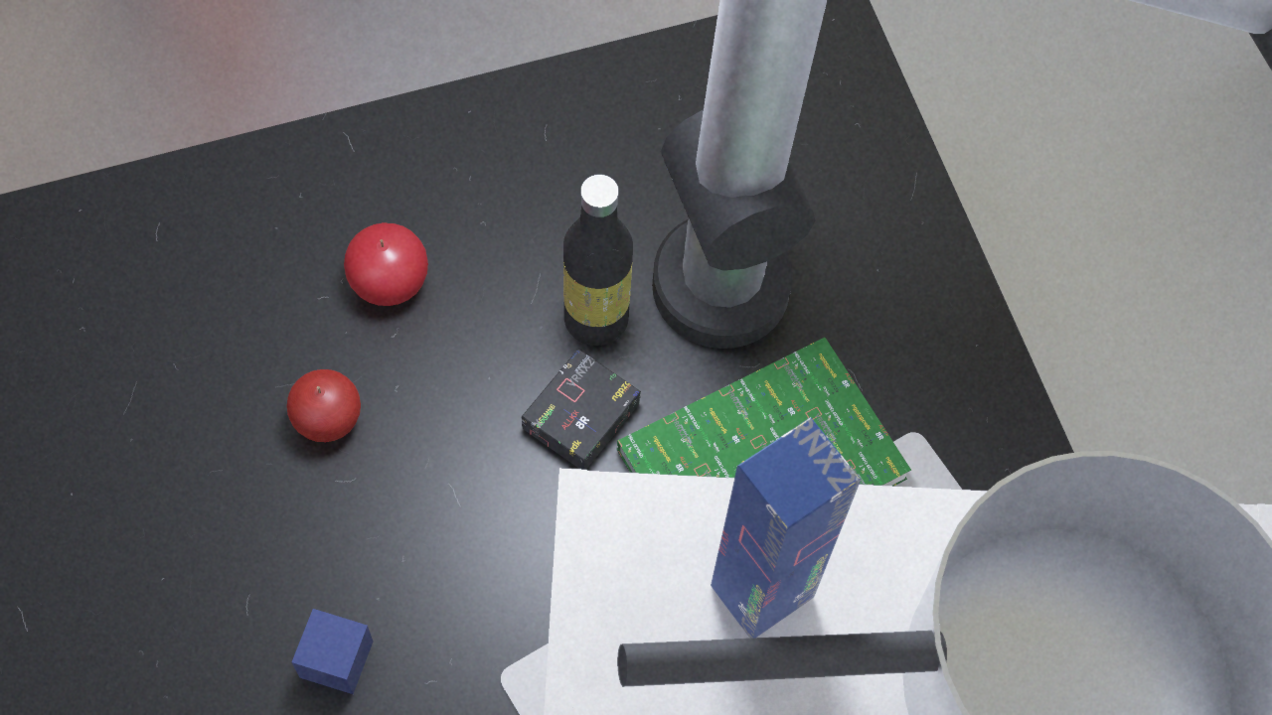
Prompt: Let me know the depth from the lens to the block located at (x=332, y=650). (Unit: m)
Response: 1.49 m

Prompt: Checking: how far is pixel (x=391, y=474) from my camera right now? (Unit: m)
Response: 1.61 m

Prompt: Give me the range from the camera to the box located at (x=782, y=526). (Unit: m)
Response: 0.89 m

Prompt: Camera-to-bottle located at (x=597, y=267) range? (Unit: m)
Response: 1.54 m

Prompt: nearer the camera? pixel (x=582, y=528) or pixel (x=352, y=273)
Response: Pixel (x=582, y=528)

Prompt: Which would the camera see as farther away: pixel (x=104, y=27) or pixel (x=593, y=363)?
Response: Pixel (x=104, y=27)

